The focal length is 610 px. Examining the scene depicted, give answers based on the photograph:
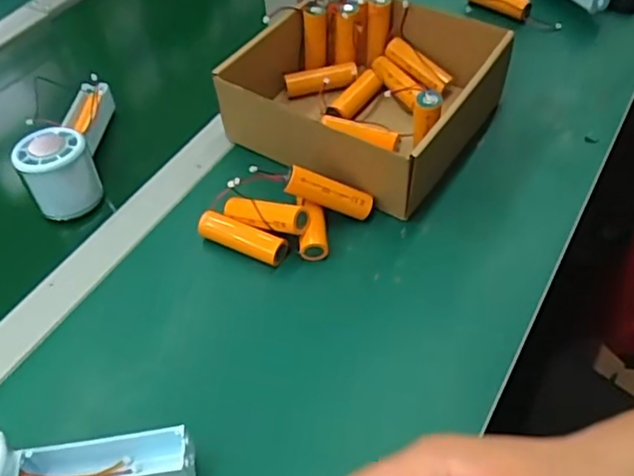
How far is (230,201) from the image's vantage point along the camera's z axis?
491mm

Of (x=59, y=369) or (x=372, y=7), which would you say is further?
(x=372, y=7)

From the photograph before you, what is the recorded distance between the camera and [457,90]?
595 mm

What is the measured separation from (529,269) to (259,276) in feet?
0.663

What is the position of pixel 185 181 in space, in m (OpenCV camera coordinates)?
(-0.117, -0.050, 0.544)

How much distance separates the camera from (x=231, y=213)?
0.488 metres

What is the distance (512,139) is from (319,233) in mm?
214

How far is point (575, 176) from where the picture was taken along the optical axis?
50.9 cm

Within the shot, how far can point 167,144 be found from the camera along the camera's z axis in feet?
5.636

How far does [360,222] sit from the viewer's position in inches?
19.43

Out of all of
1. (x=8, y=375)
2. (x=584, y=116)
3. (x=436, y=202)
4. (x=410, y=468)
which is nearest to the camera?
(x=410, y=468)

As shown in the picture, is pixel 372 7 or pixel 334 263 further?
pixel 372 7

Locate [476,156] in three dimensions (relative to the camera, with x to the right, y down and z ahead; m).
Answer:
(0.141, -0.072, 0.542)

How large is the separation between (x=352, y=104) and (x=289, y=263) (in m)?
0.201

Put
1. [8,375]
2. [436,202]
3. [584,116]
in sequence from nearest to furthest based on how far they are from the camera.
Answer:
[8,375]
[436,202]
[584,116]

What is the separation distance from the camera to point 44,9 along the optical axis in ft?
2.498

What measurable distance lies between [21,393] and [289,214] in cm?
22.9

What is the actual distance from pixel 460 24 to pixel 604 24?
20.4 cm

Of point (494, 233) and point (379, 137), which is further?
point (379, 137)

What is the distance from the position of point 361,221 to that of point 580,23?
14.37 inches

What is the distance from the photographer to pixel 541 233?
470 millimetres

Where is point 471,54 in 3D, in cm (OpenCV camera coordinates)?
(14.7, -17.5, 58.2)

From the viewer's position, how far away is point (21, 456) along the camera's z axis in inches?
13.69
